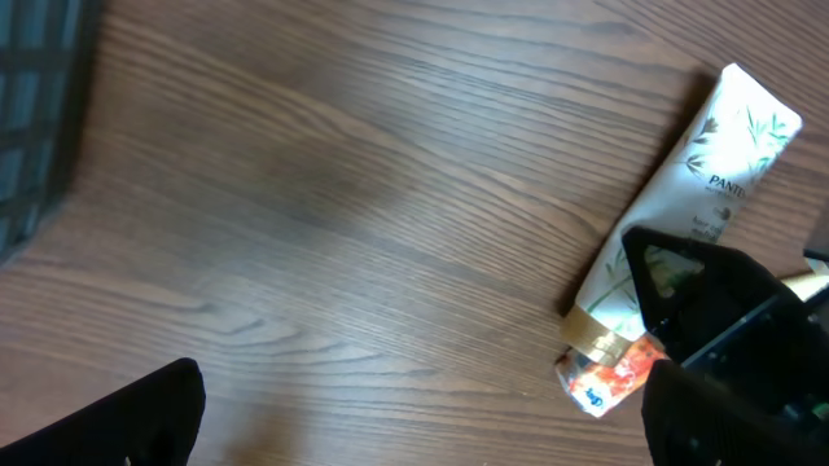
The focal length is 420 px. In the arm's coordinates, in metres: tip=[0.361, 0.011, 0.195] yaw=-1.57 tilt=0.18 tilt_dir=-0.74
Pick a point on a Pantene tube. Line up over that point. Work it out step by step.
Pantene tube: at (692, 198)
Spot straight below the gripper: (378, 188)
Offset right in the image ≈ 0.209 m
Offset up in the image ≈ -0.003 m
Image right, in the arm's axes = (cos(yaw), sin(yaw)) = (cos(-1.57), sin(-1.57)) = (0.001, -1.000)
Image up, in the arm's axes = (-sin(yaw), cos(yaw)) = (1.000, 0.001)
Move = offset right × image right + offset up × image up = 0.209 × (0.001, -1.000) + (-0.003) × (1.000, 0.001) = (-0.003, -0.209) m
Goal = tip + move = (0.361, 0.011) + (-0.003, -0.209) = (0.358, -0.198) m
Length of the move = √((-0.003)² + (-0.209)²) = 0.209 m
Lined up before moving (within 0.02 m)? 0.209 ≥ 0.02, so no
